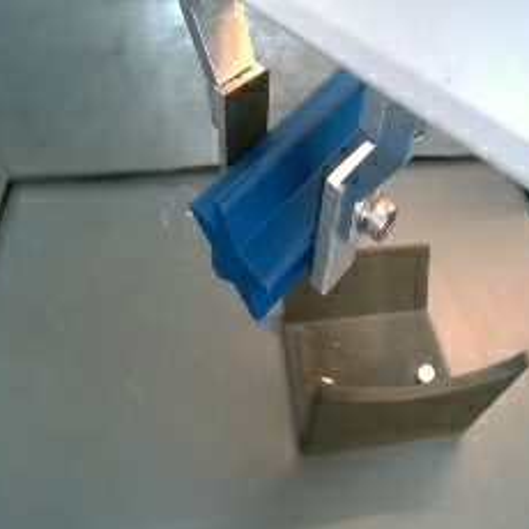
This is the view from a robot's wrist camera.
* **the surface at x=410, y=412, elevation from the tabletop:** 40 millimetres
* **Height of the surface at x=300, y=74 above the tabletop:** 55 millimetres
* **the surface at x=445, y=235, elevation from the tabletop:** 0 millimetres
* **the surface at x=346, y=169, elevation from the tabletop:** 174 millimetres
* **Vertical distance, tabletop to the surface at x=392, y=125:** 185 millimetres
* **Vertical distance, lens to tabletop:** 242 millimetres
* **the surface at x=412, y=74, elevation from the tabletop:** 208 millimetres
